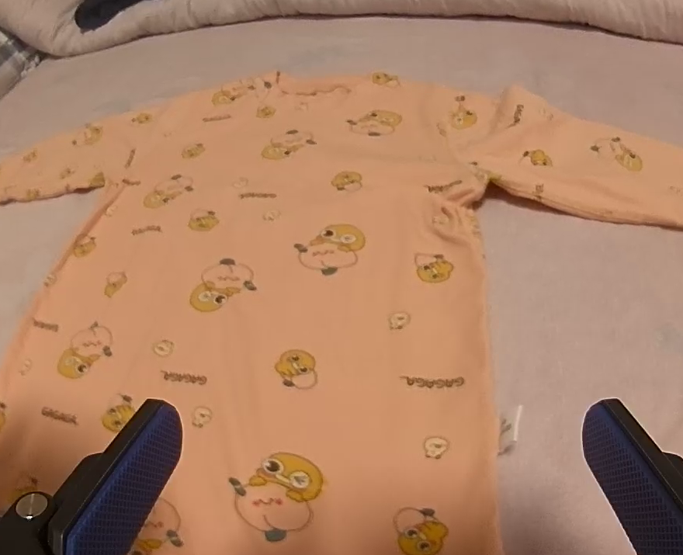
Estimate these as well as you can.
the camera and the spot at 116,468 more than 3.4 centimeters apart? yes
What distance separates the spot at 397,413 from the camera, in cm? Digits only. 23.6
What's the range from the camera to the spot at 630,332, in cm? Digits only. 24.3
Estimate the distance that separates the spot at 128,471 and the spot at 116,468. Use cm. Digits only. 0.3
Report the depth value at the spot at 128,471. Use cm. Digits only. 8.4
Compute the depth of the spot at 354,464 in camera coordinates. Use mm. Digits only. 222
